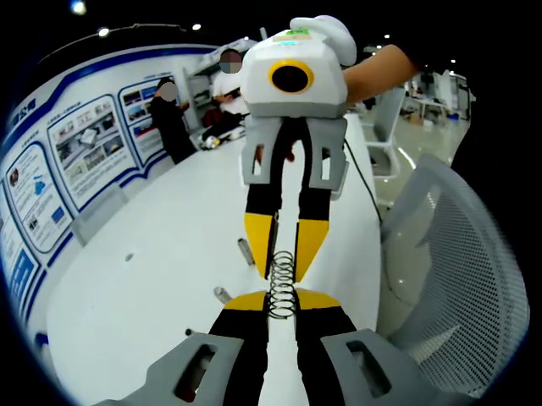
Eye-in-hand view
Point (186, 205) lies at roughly 21.9 inches from the camera.
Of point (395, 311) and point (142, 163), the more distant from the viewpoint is point (142, 163).
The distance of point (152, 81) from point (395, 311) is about 116.4 inches.
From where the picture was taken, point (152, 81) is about 60.9 inches away.
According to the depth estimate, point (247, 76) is 3.7 inches from the camera.
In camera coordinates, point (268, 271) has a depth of 5.0 inches.
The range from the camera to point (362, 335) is 2.0 inches.
